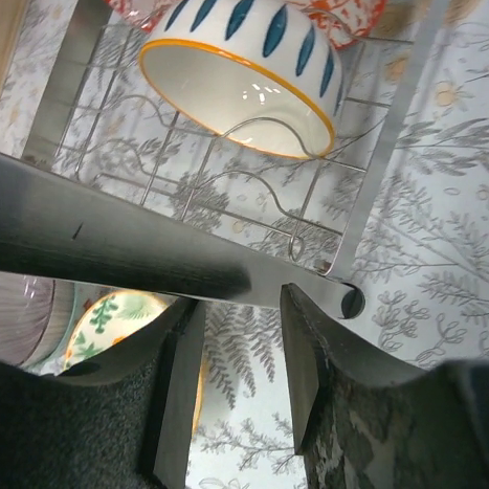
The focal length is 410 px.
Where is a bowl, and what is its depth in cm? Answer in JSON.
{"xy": [238, 60], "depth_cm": 17.1}
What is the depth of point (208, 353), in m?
0.308
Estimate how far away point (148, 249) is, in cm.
10.9
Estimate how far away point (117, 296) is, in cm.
29.0
